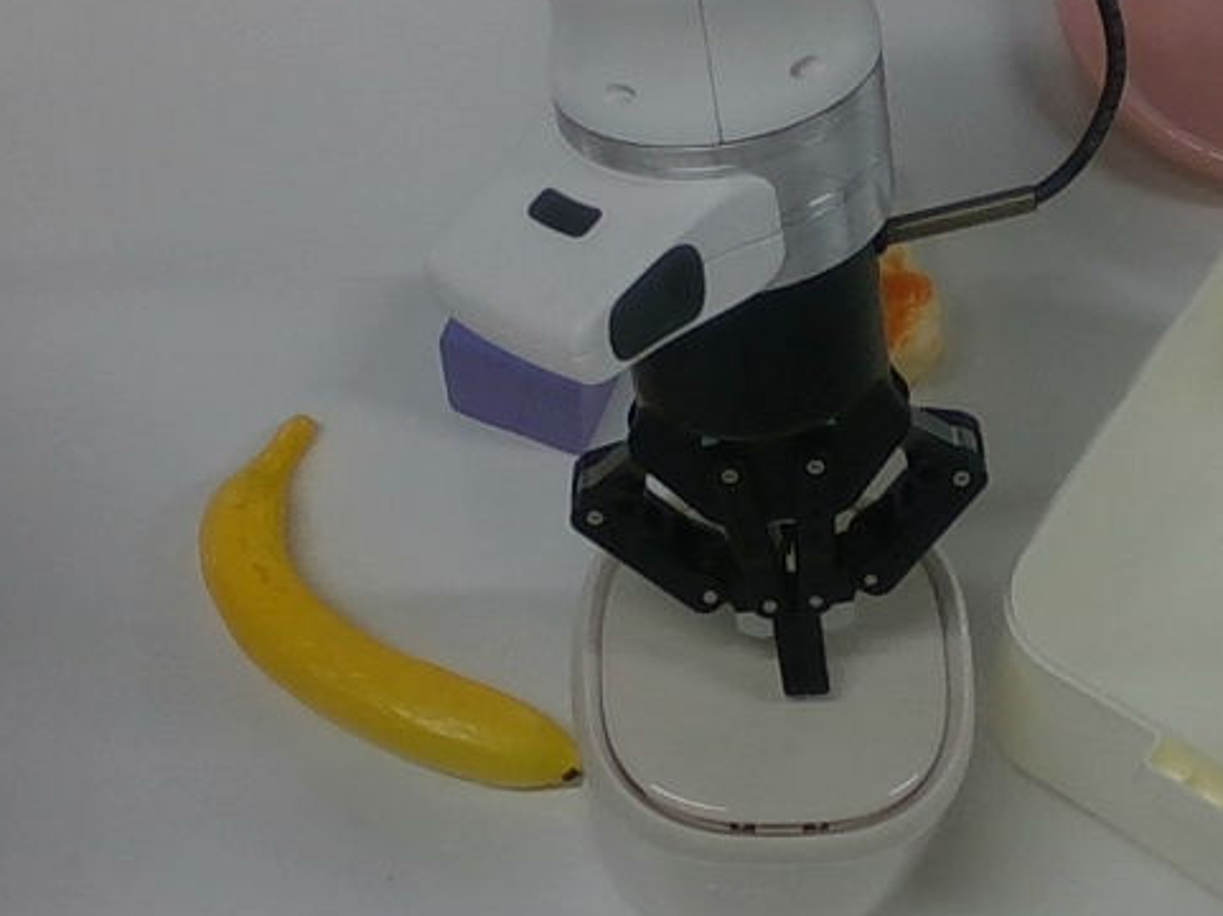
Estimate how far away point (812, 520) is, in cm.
67.8
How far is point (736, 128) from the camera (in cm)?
55.9
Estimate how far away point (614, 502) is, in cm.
68.6
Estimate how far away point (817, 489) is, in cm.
66.7
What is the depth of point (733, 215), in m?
0.57
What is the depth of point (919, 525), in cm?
68.7
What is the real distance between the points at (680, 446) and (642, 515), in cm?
2.9
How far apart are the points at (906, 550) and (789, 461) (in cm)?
5.0
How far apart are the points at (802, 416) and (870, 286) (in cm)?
4.0
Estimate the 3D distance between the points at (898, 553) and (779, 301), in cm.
11.5
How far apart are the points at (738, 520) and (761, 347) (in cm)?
8.2
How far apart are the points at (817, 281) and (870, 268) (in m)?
0.02
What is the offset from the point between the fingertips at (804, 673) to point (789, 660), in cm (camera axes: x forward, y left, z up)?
-1.9, 0.6, 0.5
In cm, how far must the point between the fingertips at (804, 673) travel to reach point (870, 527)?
6.1
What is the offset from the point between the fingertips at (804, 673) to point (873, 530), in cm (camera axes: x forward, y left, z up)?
-3.4, -2.0, 4.7
